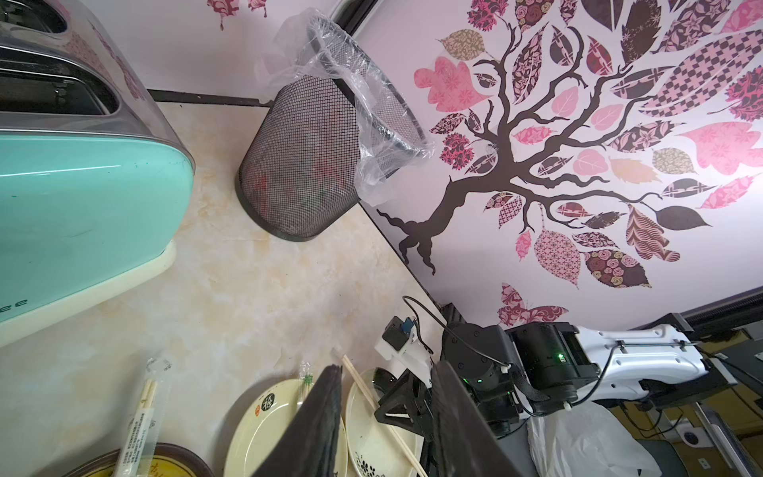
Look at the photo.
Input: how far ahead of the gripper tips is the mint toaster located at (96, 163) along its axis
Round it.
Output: 9 cm
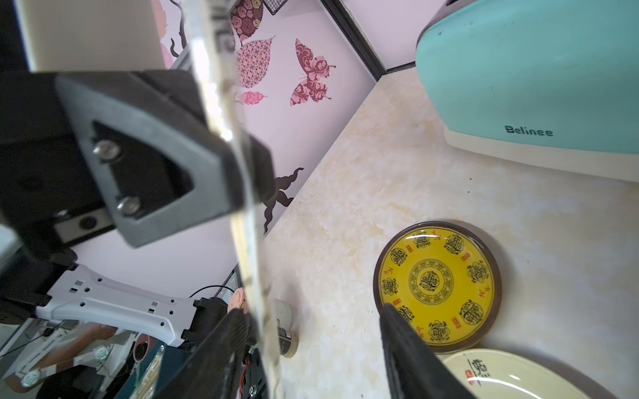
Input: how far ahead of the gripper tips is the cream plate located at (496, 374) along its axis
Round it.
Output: 5 cm
